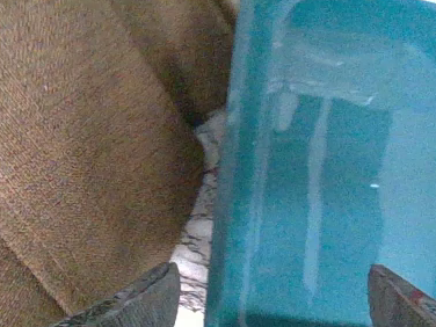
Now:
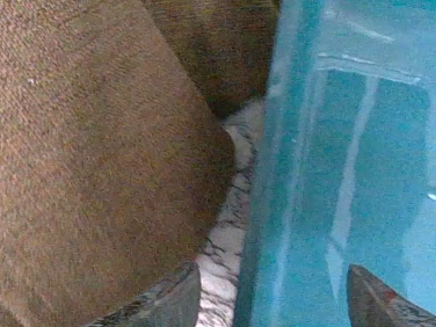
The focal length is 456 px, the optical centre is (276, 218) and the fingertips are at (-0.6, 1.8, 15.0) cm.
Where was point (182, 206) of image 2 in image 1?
[162, 197]
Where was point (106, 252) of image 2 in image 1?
[102, 226]
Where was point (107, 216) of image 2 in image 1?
[103, 197]
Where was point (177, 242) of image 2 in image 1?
[159, 227]
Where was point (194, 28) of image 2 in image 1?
[166, 52]
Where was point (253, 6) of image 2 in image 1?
[214, 33]
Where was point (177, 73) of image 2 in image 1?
[155, 86]
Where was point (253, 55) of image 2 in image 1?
[215, 74]
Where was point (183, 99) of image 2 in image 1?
[160, 107]
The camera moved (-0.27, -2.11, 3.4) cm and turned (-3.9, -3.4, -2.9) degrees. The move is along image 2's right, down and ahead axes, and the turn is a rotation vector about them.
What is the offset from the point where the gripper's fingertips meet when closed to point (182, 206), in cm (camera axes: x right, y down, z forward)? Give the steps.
In image 1: (162, 197)
Lens distortion: small
With the camera's turn undone = (162, 197) rotated by (3.9, 3.4, 2.9) degrees = (192, 161)
Shift in y = 161 - 206 = -45 px
Pixels from centre = 161 - 218 = -57 px
Depth = (focal length × move down - pixels from centre × move ahead) / shift = (456 × (-2.11) - (-57) × 3.4) / (-45) = (-962.16 - (-193.8)) / (-45) = -768.36 / (-45) = 17.1 cm
Right of the camera = (x - centre x) × depth / focal length = (182 - 276) × 17.1 / 456 = -3.5 cm
Down from the camera = (y - centre y) × depth / focal length = (206 - 218) × 17.1 / 456 = -0.5 cm
Offset = (right, down, depth) - fingertips = (-3.5, -0.5, 17.1) - (-0.6, 1.8, 15.0) = (-2.9, -2.3, 2.1) cm
Would the fingertips close on that exact spot? no
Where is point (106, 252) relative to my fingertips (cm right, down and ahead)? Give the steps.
In image 1: (102, 226)
Lens distortion: small
With the camera's turn undone = (102, 226) rotated by (3.9, 3.4, 2.9) degrees = (133, 187)
Shift in y = 187 - 252 = -65 px
Pixels from centre = 187 - 218 = -31 px
Depth = (focal length × move down - pixels from centre × move ahead) / shift = (456 × (-2.11) - (-31) × 3.4) / (-65) = (-962.16 - (-105.4)) / (-65) = -856.76 / (-65) = 13.2 cm
Right of the camera = (x - centre x) × depth / focal length = (106 - 276) × 13.2 / 456 = -4.9 cm
Down from the camera = (y - centre y) × depth / focal length = (252 - 218) × 13.2 / 456 = 1.0 cm
Offset = (right, down, depth) - fingertips = (-4.9, 1.0, 13.2) - (-0.6, 1.8, 15.0) = (-4.3, -0.8, -1.8) cm
Would the fingertips close on that exact spot? no
